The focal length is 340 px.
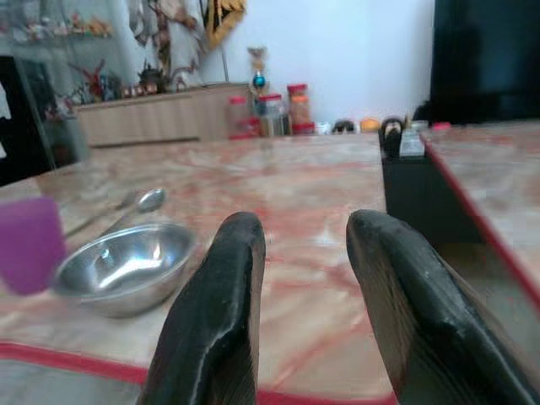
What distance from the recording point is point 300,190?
1.811 feet

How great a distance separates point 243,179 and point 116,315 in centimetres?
40.7

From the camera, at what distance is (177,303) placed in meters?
0.063

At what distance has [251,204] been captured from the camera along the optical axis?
1.684 ft

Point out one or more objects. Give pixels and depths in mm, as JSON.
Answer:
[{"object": "spoon", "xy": [141, 202], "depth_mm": 539}]

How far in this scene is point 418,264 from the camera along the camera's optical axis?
0.212ft

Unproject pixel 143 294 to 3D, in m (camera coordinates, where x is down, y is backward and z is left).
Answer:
(0.072, -0.262, 0.097)

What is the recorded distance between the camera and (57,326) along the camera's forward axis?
0.952 ft

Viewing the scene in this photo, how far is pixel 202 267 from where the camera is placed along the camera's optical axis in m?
0.070

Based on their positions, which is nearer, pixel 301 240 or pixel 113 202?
pixel 301 240

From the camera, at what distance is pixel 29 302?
1.080 ft

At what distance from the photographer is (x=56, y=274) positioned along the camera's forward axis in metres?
0.293

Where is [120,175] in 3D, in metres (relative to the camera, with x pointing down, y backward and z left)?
(-0.059, -0.803, 0.351)

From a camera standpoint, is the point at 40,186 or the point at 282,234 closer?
the point at 282,234

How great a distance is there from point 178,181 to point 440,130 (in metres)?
0.684

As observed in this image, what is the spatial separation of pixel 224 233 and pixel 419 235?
0.045m

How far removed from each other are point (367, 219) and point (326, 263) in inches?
10.00

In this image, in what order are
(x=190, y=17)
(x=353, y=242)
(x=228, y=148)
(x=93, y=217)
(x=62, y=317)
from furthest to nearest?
(x=190, y=17) → (x=228, y=148) → (x=93, y=217) → (x=62, y=317) → (x=353, y=242)
